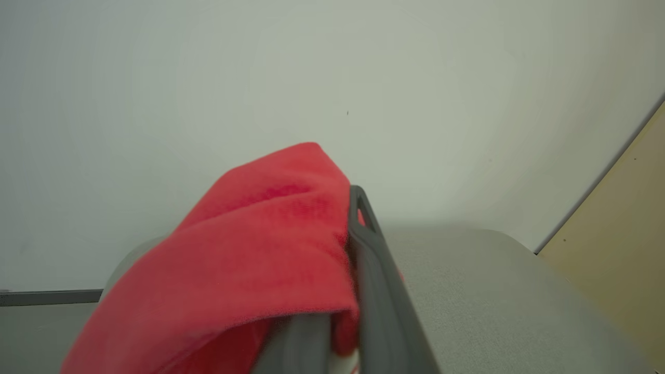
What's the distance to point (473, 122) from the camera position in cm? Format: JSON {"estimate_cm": 50.6}
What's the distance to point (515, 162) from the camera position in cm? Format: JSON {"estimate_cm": 57.7}
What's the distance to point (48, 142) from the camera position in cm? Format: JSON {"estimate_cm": 38.9}
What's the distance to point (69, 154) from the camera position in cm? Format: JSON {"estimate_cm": 40.8}
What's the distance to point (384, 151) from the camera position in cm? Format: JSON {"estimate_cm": 51.6}
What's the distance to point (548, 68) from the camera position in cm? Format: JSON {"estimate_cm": 45.9}
